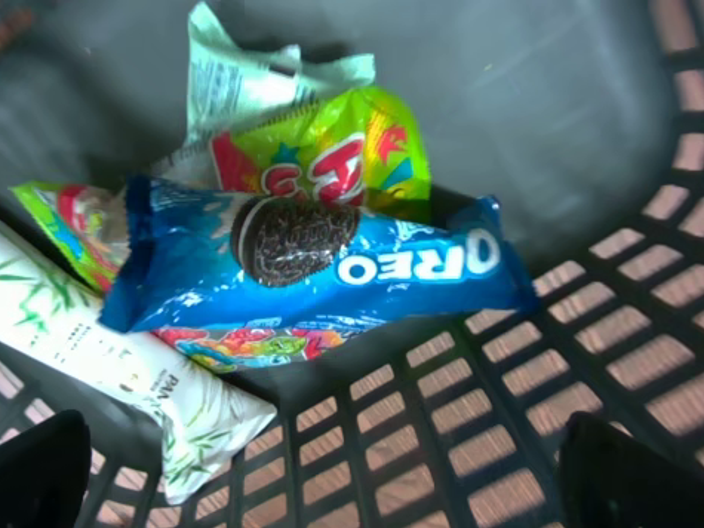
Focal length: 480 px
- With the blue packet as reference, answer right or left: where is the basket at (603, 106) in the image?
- Right.
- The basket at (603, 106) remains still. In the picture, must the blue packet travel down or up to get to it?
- Up.
